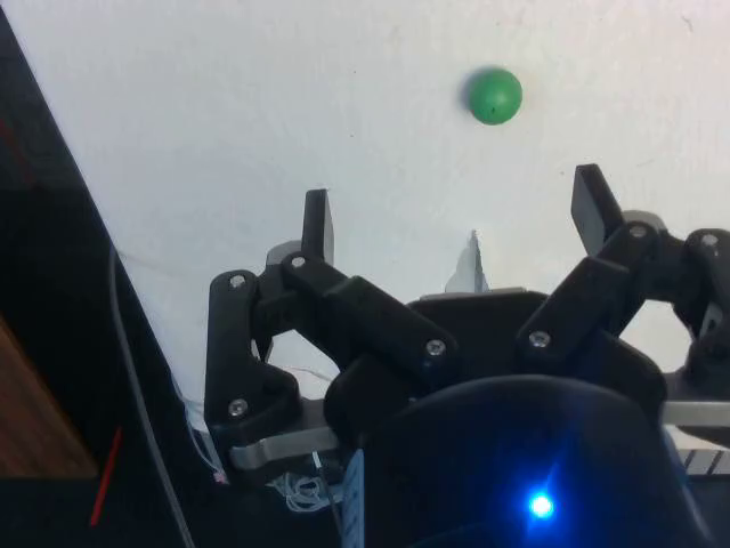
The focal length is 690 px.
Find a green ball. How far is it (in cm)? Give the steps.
Location: (493, 96)
Endpoints: (491, 69), (498, 122)
Size in the image = sqrt((498 - 491)**2 + (122 - 69)**2) = 53 px
Real size ~ 4.1 cm
Depth = focal length * real size / size in the image = 690 * 4.1 / 53 = 53.4 cm
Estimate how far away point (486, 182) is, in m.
0.65
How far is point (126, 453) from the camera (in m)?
1.20
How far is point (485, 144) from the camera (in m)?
0.62
